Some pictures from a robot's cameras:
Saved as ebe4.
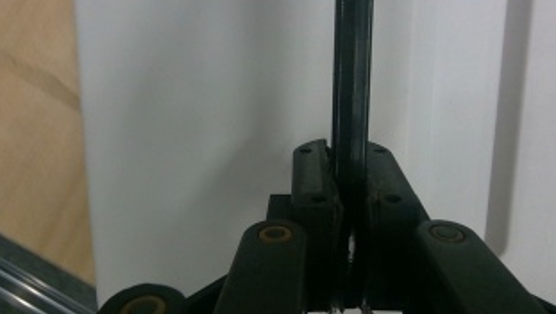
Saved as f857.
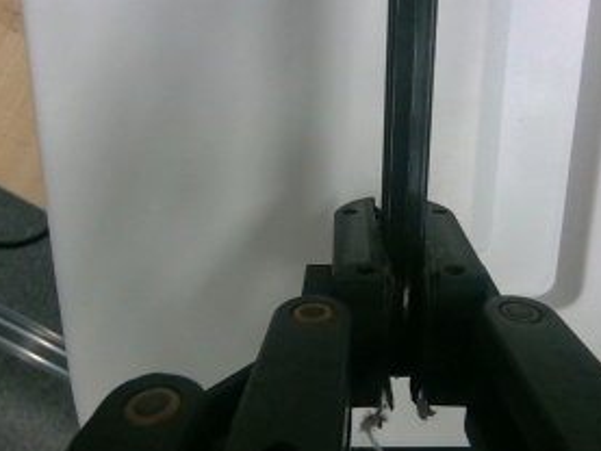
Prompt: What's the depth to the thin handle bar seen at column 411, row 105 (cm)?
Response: 8.2 cm

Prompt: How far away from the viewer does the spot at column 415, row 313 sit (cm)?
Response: 8.6 cm

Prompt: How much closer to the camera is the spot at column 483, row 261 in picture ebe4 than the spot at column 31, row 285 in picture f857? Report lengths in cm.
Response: 93.3 cm

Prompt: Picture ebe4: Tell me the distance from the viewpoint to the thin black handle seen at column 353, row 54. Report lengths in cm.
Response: 8.3 cm

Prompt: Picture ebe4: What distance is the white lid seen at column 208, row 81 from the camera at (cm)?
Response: 17.5 cm

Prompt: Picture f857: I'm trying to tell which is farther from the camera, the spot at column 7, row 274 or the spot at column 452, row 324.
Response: the spot at column 7, row 274

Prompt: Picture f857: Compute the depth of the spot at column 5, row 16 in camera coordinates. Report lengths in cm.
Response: 24.2 cm

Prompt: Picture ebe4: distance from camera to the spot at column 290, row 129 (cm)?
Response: 17.7 cm

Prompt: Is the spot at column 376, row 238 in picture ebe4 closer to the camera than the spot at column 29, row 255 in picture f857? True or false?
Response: true

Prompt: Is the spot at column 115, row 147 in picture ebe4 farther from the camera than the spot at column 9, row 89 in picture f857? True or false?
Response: false

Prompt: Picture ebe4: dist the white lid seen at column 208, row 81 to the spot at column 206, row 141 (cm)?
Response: 2.8 cm

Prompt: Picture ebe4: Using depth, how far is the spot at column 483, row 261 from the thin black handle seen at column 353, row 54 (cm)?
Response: 4.8 cm

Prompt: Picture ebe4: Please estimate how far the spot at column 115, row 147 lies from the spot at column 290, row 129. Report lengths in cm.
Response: 8.3 cm

